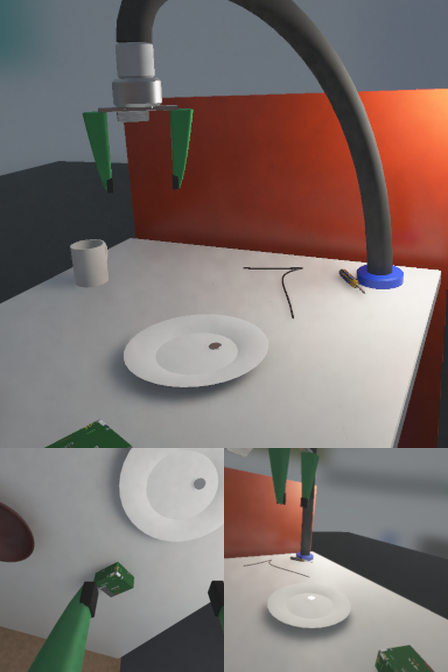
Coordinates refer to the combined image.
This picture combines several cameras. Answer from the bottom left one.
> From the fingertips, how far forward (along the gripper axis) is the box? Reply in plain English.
22.4 centimetres forward.
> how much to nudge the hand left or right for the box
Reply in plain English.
Best guess: 7.3 centimetres left.
